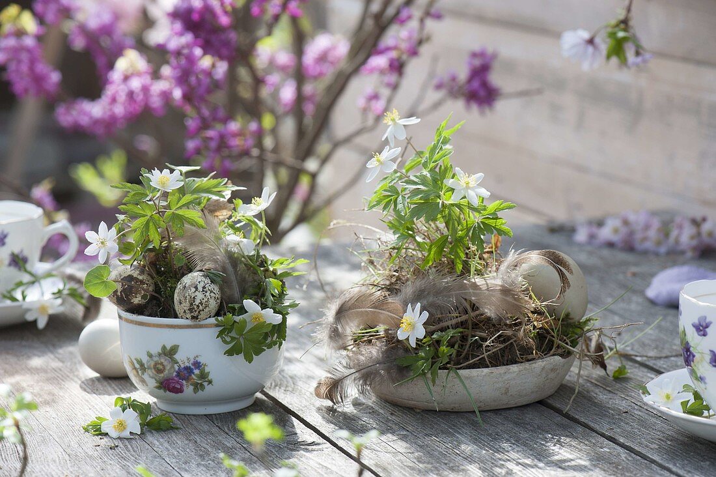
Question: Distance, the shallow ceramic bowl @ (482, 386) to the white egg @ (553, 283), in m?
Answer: Around 0.095 metres.

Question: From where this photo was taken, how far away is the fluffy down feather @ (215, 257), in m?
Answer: Around 0.859 metres.

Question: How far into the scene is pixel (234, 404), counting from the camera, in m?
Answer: Around 0.881 metres.

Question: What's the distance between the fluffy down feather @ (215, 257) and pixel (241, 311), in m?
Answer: Around 0.042 metres.

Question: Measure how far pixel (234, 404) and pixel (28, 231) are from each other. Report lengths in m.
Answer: Around 0.273 metres.

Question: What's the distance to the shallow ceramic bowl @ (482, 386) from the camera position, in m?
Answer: Around 0.866 metres.

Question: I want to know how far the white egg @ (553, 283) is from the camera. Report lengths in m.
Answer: Around 0.899 metres.

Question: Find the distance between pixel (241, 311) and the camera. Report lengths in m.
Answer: Around 0.852 metres.

